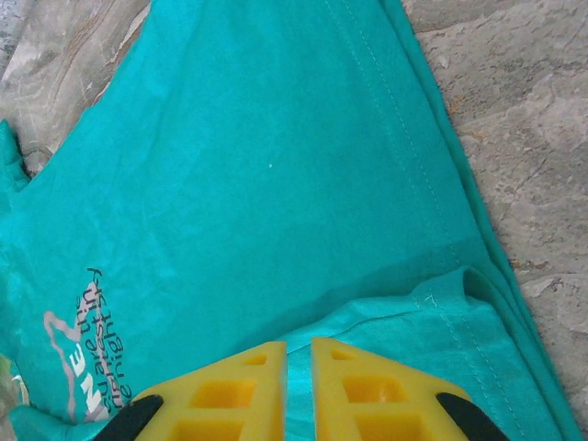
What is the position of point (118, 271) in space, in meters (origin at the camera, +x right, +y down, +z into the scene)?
(-0.135, 0.039, 0.273)

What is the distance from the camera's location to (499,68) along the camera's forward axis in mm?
120

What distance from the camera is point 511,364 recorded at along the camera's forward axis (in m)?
0.124

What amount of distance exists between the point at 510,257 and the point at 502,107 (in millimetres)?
52

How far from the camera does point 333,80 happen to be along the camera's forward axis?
0.154 m

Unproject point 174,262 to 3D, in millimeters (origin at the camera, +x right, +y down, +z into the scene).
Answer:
(-79, 27, 232)

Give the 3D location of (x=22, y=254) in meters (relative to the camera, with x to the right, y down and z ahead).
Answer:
(-0.301, 0.038, 0.391)

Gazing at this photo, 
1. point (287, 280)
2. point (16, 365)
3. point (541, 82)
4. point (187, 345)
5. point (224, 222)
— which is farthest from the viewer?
point (16, 365)

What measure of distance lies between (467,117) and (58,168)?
32.6cm

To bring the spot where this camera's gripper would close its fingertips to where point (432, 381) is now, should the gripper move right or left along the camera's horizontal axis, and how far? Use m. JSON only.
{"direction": "right", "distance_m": 0.025}

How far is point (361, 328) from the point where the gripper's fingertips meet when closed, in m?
0.062

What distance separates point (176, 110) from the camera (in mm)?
215

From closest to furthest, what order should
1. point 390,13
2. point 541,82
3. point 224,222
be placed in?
point 541,82 < point 390,13 < point 224,222

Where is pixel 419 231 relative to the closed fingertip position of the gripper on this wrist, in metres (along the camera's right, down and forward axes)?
(0.047, -0.031, 0.046)

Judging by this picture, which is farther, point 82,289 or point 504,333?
point 82,289

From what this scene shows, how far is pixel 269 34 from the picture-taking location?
17.1cm

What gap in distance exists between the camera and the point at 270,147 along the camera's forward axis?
178mm

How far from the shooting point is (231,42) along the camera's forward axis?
18.5 centimetres

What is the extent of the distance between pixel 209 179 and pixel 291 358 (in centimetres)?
10.7

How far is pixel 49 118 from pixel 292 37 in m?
0.277

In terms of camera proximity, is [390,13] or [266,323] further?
[266,323]

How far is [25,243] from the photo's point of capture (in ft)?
1.252

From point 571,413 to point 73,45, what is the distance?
0.379 meters

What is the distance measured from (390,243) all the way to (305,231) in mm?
42

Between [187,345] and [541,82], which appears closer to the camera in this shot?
[541,82]

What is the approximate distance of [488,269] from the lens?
0.123 m

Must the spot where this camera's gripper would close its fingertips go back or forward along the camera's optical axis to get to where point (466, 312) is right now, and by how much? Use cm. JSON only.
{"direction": "forward", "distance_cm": 3.1}
